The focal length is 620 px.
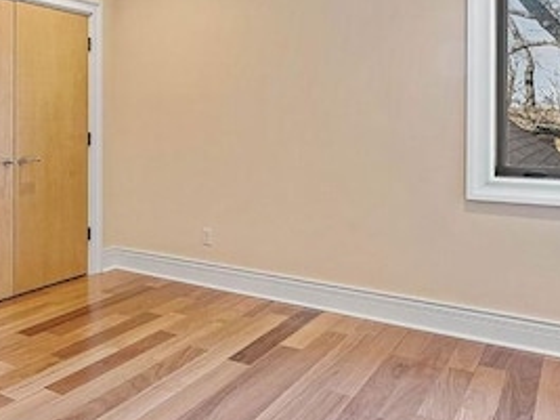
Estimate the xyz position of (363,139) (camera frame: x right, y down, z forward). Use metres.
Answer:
(0.48, -0.44, 3.98)

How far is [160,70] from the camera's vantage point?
4563 millimetres

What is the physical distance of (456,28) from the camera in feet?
12.1

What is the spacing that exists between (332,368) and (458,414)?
0.60 m

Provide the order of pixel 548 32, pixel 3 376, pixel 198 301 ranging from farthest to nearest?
pixel 198 301
pixel 548 32
pixel 3 376

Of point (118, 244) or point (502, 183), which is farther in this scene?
point (118, 244)

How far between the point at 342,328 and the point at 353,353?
378mm

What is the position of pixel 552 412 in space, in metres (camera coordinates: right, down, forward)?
(1.06, 0.80, 3.02)

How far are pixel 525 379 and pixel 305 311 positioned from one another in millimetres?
1245

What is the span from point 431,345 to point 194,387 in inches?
55.6

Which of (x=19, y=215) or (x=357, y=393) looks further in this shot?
(x=19, y=215)

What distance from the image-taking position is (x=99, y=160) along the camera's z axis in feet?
15.3

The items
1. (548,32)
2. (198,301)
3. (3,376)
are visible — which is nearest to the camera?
(3,376)

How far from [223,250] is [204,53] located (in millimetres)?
1419

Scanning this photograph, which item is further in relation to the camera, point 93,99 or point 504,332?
point 93,99

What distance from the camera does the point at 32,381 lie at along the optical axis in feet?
9.17

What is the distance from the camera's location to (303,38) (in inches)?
160

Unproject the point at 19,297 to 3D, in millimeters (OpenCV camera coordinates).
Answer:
(-1743, 596, 4012)

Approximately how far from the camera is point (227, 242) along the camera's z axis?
450 centimetres

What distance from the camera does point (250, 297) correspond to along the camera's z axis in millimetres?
4385

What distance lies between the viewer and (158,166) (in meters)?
4.67

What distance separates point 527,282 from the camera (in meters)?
3.73

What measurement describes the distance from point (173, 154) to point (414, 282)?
185cm
